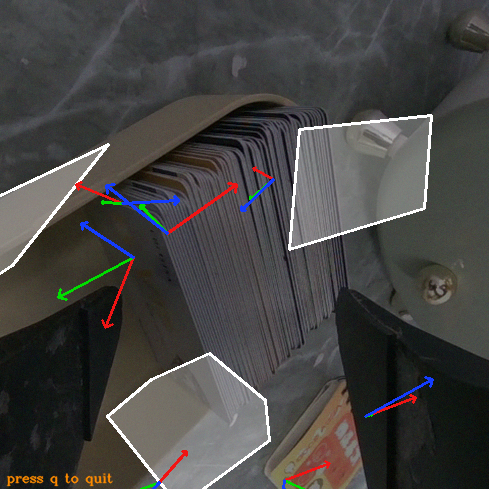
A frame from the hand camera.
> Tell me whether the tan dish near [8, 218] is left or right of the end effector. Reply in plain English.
From the hand's current position, the tan dish near [8, 218] is to the left.
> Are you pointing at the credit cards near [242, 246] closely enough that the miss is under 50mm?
Yes
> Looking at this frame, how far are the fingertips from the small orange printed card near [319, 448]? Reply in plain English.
The gap from the gripper tips to the small orange printed card near [319, 448] is around 206mm.
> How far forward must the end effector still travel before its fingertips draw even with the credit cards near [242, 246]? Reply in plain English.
The approach-axis offset between the TCP and the credit cards near [242, 246] is 6mm.
